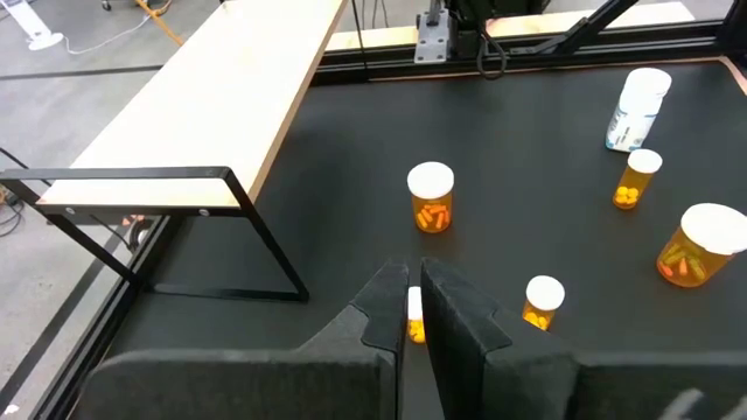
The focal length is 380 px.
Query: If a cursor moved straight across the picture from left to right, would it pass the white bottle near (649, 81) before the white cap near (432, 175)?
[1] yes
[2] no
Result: [2] no
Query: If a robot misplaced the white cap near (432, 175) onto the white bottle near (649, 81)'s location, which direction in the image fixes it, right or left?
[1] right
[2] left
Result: [2] left
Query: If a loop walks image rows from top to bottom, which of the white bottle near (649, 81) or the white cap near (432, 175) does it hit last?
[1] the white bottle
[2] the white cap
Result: [2] the white cap
